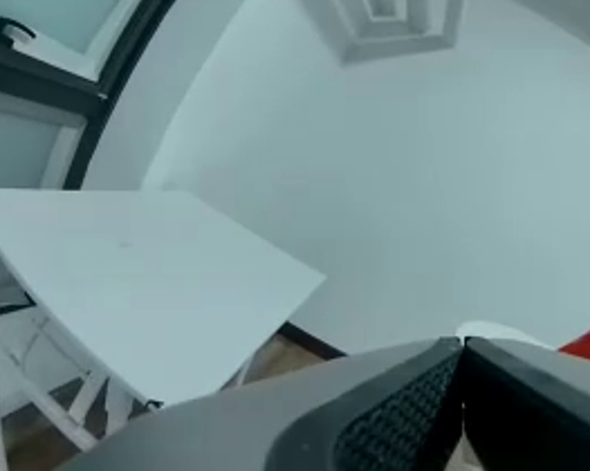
Operator: Depth-wise, point x=422, y=23 or point x=297, y=344: which comes first?
Robot: Point x=422, y=23
Operator: What is the distance between the camera and point x=344, y=301?
Robot: 6.4ft
Operator: Compute the norm of the vector from point x=535, y=180 to point x=297, y=344.
Robot: 5.5ft
Operator: distance point x=238, y=178 and point x=344, y=301
Robot: 2.8ft
Operator: Judging from the image, how far is point x=561, y=113 from point x=422, y=23?
Robot: 3.2ft
Operator: Depth estimate for point x=561, y=113, please.
Robot: 4.6ft
